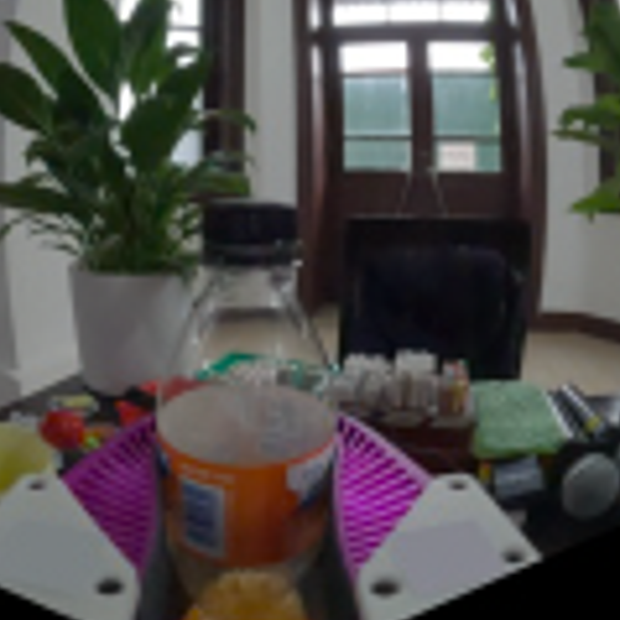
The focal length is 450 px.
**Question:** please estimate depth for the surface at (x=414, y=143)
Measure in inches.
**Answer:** 131.3 in.

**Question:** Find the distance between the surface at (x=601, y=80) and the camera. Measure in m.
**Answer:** 2.302 m.

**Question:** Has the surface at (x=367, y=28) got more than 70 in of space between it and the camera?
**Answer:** Yes.

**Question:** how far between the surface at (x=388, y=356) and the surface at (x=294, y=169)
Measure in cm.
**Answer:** 268.2 cm.

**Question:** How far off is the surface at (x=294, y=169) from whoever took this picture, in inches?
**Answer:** 131.5 in.

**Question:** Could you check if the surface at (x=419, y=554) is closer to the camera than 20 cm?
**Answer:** Yes.

